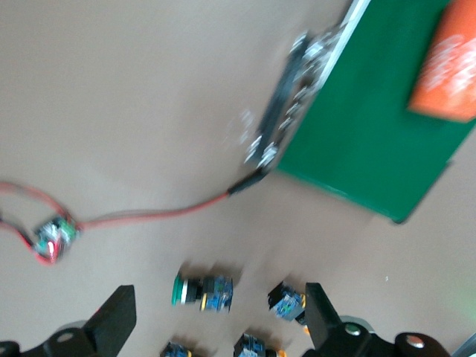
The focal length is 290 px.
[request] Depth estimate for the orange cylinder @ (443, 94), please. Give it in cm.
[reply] About 22.3 centimeters
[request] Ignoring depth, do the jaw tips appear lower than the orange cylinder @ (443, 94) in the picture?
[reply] Yes
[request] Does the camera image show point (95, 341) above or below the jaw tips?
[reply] Below
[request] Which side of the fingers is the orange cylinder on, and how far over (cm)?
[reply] Right by 16.9 centimeters
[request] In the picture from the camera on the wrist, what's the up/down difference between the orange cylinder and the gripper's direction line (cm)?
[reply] Up by 12.4 centimeters
